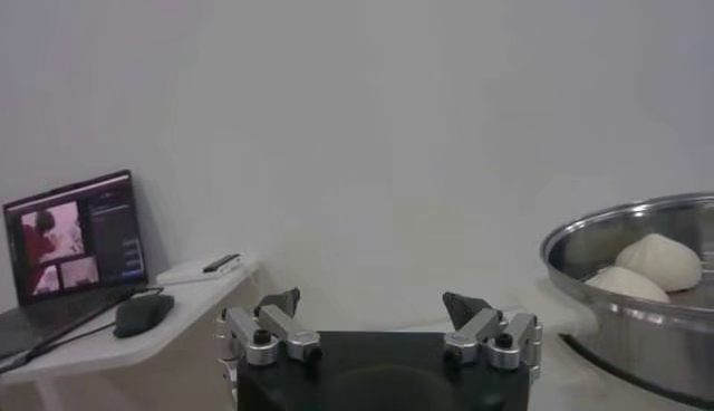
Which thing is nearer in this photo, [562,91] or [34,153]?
[562,91]

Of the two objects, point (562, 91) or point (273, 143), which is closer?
point (562, 91)

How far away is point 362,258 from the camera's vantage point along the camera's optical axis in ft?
2.436

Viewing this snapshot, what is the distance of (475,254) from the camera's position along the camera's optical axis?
0.701m

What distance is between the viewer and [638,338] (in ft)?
0.862

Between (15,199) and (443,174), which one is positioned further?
(15,199)

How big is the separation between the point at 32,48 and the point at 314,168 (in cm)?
70.1

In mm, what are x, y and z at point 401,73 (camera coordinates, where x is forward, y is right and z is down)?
(678, 79, -248)

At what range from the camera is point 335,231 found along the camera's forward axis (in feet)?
2.443

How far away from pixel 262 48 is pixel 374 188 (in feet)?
1.153

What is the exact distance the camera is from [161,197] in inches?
31.69

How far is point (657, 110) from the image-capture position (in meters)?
0.589

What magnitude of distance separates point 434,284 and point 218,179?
0.497 m

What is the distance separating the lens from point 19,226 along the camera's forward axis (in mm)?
873

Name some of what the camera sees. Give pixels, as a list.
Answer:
- steamer (636,290)

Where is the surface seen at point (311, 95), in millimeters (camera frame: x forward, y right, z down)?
(715, -91, -217)

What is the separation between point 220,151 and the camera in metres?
0.766

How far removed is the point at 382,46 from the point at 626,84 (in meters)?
0.417
